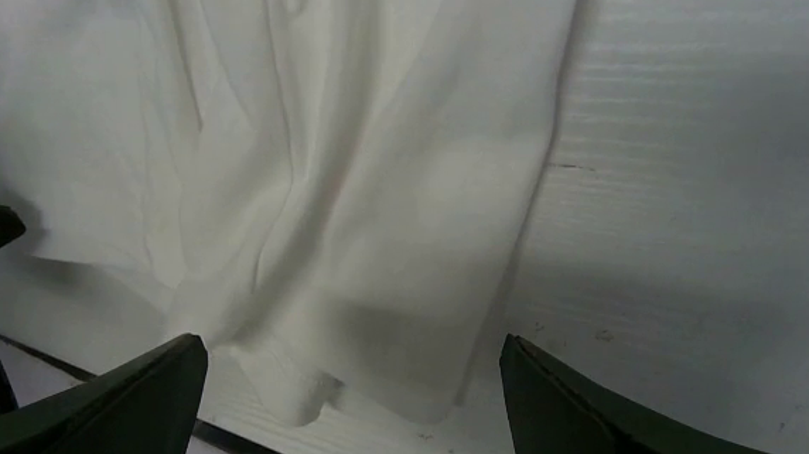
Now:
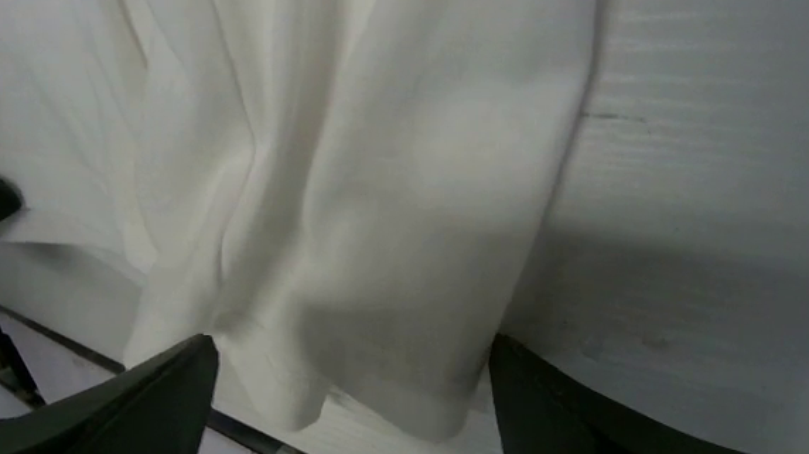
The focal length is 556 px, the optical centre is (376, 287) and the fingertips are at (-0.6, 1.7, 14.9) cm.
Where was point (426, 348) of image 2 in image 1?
[424, 349]
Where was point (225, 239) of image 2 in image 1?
[262, 257]
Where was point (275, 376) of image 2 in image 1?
[285, 376]
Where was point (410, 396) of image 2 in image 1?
[409, 392]
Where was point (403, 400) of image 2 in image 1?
[402, 396]
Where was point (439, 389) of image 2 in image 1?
[431, 383]
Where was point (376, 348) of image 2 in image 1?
[379, 350]
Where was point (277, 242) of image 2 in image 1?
[300, 261]
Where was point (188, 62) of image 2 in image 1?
[251, 111]
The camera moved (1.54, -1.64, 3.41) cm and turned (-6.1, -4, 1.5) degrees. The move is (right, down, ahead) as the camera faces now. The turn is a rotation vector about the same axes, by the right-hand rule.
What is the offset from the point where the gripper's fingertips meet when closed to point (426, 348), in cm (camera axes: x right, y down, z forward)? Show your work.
In image 1: (424, 349)
Lens distortion: small
Without the rotation = (424, 349) rotated by (6.1, 4, -1.5) degrees = (464, 288)
Parallax in y = 288 − 348 = -60 px
Pixels from centre = 288 − 287 = 1 px
Depth = (focal length × move down − pixels from centre × move ahead) / parallax = (556 × (-1.64) − 1 × 3.41) / (-60) = (-911.84 − 3.41) / (-60) = -915.25 / (-60) = 15.3 cm
Right of the camera = (x − centre x) × depth / focal length = (426 − 376) × 15.3 / 556 = 1.4 cm
Down from the camera = (y − centre y) × depth / focal length = (348 − 287) × 15.3 / 556 = 1.7 cm
Offset = (right, down, depth) − fingertips = (1.4, 1.7, 15.3) − (-0.6, 1.7, 14.9) = (2.0, 0.0, 0.4) cm
Between the fingers? yes
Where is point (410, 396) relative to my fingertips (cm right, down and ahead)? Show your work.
In image 1: (409, 392)
Lens distortion: small
Without the rotation = (409, 392) rotated by (6.1, 4, -1.5) degrees = (449, 331)
Parallax in y = 331 − 396 = -65 px
Pixels from centre = 331 − 287 = 44 px
Depth = (focal length × move down − pixels from centre × move ahead) / parallax = (556 × (-1.64) − 44 × 3.41) / (-65) = (-911.84 − 150.04) / (-65) = -1061.88 / (-65) = 16.3 cm
Right of the camera = (x − centre x) × depth / focal length = (410 − 376) × 16.3 / 556 = 1.0 cm
Down from the camera = (y − centre y) × depth / focal length = (396 − 287) × 16.3 / 556 = 3.2 cm
Offset = (right, down, depth) − fingertips = (1.0, 3.2, 16.3) − (-0.6, 1.7, 14.9) = (1.6, 1.5, 1.4) cm
Between the fingers? no
